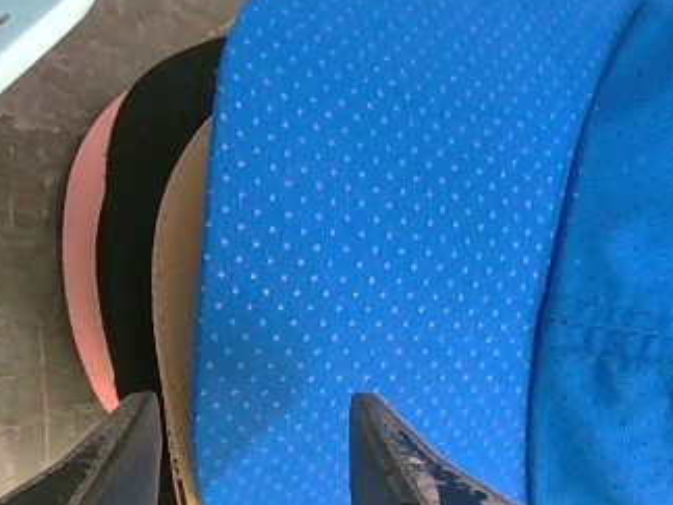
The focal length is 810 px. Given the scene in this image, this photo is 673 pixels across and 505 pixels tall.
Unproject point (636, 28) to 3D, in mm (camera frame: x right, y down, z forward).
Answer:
(68, -51, 194)

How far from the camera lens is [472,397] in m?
0.174

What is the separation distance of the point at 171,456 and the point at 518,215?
0.303 ft

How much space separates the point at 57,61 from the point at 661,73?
0.190 metres

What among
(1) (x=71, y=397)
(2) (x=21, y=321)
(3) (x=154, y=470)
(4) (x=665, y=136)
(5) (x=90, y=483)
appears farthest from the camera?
(1) (x=71, y=397)

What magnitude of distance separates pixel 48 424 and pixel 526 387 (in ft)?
0.565

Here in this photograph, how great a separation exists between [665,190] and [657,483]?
0.205 ft

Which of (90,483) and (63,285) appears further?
(63,285)

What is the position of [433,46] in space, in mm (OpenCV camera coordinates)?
(20, -42, 173)

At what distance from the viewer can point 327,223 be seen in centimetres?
16.1

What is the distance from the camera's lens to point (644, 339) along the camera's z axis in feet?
0.561

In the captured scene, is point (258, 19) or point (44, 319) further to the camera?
point (44, 319)

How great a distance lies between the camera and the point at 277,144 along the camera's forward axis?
0.158 metres

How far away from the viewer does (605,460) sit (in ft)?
0.577

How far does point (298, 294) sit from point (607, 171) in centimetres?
7.1

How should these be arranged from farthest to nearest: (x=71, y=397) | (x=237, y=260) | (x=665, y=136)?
(x=71, y=397), (x=665, y=136), (x=237, y=260)

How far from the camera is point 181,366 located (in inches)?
6.79

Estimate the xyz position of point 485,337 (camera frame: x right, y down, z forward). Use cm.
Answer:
(3.1, 1.8, 17.2)

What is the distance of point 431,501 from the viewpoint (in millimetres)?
92

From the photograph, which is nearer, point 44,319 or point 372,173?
point 372,173

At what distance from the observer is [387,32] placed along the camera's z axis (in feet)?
0.556

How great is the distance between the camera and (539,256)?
175 millimetres

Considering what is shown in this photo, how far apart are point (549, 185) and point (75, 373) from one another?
7.26 inches
